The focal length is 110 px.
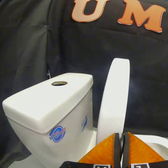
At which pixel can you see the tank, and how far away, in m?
(49,112), 0.201 m

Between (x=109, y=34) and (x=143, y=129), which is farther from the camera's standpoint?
(x=143, y=129)

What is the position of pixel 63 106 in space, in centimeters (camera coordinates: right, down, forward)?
(-4.9, 5.7, 24.9)

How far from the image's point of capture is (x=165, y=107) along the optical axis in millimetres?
947

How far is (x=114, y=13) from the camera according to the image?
2.675ft

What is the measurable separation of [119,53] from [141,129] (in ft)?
3.59

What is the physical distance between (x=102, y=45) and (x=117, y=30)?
0.720 ft

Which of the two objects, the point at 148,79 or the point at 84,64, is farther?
the point at 84,64

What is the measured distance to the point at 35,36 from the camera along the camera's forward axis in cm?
91.5

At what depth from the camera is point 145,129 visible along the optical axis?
1.14 meters

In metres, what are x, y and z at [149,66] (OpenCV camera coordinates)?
(0.595, -0.199, 0.879)

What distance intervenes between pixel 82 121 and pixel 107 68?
2.509 feet

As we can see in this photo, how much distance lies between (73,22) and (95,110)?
1.17 meters

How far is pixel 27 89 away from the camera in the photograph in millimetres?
297

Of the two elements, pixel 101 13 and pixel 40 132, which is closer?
pixel 40 132

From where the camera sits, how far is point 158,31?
73.0cm

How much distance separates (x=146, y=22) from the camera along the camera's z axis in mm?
741

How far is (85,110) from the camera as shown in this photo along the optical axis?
42.4 centimetres
